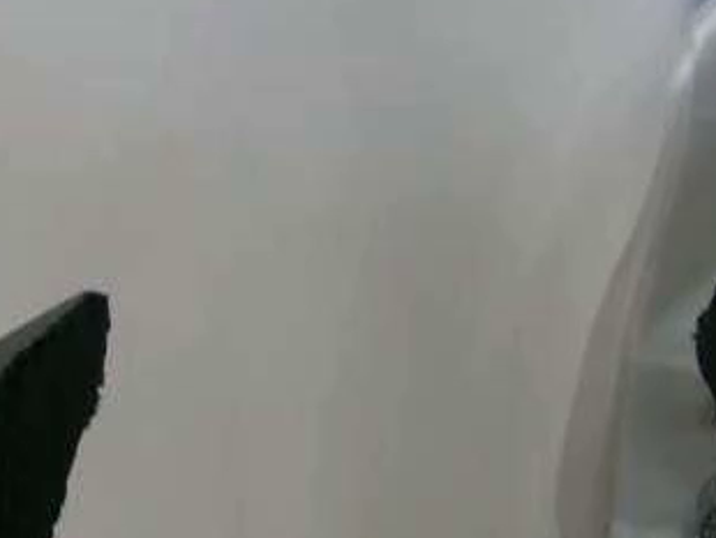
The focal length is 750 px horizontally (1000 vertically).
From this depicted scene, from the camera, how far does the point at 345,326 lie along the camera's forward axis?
20.46 inches

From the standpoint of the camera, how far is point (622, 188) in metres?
0.474

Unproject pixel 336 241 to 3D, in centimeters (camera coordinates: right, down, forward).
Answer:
(-1.4, -1.4, 50.8)

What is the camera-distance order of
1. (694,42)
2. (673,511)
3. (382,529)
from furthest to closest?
(382,529)
(673,511)
(694,42)

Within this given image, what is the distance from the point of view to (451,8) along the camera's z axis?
0.468 meters

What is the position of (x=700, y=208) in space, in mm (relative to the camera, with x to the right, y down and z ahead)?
(186, -24, 410)

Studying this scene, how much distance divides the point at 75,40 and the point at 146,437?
0.724 ft

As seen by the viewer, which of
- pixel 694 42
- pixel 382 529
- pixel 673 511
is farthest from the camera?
pixel 382 529

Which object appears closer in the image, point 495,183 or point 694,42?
point 694,42

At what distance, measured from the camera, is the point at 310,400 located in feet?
1.757

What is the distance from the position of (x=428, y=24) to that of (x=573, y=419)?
7.87 inches

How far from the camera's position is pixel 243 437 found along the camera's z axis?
1.803 ft

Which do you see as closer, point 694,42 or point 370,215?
point 694,42

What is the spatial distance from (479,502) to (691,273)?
0.628 feet

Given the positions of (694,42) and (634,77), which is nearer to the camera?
(694,42)

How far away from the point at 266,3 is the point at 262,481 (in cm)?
25.6

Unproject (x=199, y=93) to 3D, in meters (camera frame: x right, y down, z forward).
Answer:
(-0.104, -0.087, 0.502)

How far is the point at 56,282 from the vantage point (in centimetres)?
54.6

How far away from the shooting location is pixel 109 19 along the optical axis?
0.500 m

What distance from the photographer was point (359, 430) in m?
0.534

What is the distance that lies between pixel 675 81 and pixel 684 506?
0.640ft

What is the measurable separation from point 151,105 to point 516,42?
0.241m

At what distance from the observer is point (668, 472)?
1.474ft
